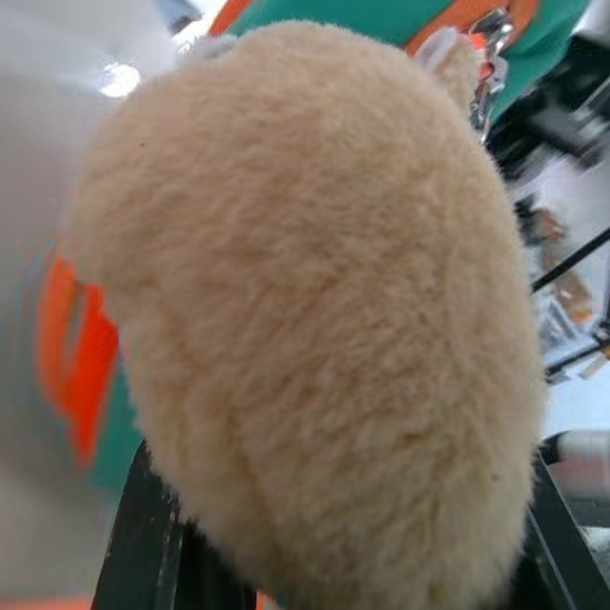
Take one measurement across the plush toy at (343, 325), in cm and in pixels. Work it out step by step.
Actual size: about 5.0 cm
Edge pixels: (130, 383), (526, 276)
Apparent size = sqrt((526 - 130)^2 + (383 - 276)^2) = 410 px
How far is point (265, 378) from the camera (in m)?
0.06
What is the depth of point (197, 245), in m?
0.06
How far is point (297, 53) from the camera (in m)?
0.06
